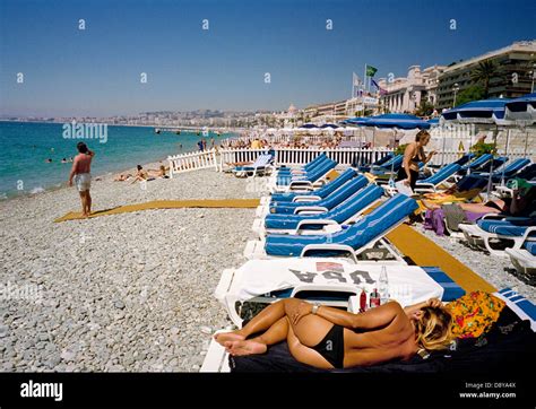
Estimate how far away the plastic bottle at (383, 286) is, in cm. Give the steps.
Opposite edges: (382, 265), (383, 303)
Real span ≈ 32.6 cm
Span in pixels = sqrt((383 - 382)^2 + (303 - 265)^2) = 38 px
Focal length ≈ 360 px
Depth = focal length * real span / span in pixels = 360 * 32.6 / 38 = 308.8 cm
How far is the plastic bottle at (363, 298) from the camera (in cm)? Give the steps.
Opposite edges: (363, 288), (363, 312)
Real span ≈ 20.1 cm
Span in pixels = 312 - 288 = 24 px
Depth = focal length * real span / span in pixels = 360 * 20.1 / 24 = 301.5 cm
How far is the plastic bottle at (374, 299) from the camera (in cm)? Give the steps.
Opposite edges: (374, 288), (374, 307)
Real span ≈ 16.2 cm
Span in pixels = 307 - 288 = 19 px
Depth = focal length * real span / span in pixels = 360 * 16.2 / 19 = 306.9 cm
